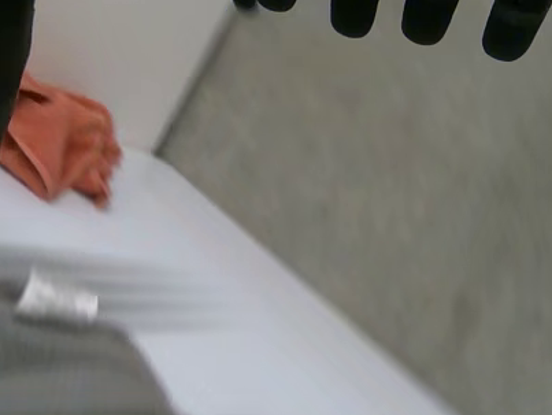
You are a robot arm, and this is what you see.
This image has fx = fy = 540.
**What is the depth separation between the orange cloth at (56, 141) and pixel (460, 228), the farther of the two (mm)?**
approx. 140 mm

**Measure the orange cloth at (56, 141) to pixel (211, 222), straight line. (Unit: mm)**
approx. 302 mm

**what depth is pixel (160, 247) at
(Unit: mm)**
approx. 598 mm

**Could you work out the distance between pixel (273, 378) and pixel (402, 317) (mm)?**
approx. 282 mm

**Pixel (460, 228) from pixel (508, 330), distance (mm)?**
approx. 134 mm

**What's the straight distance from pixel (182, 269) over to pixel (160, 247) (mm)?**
approx. 40 mm

